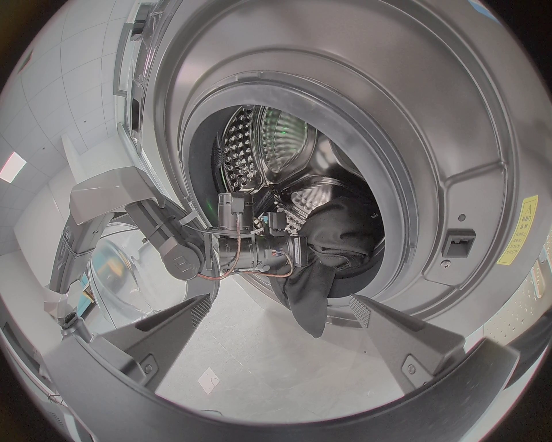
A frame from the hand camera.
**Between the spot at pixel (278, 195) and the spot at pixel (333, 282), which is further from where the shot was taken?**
the spot at pixel (278, 195)

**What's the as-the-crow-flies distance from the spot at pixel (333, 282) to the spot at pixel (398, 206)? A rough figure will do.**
20 cm

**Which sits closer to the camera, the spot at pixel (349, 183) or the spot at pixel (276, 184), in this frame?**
the spot at pixel (349, 183)

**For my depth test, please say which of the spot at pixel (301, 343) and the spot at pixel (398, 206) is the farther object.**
the spot at pixel (301, 343)

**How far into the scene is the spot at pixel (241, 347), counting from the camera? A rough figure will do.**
47 cm

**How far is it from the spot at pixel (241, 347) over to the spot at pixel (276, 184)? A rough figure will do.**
65 cm

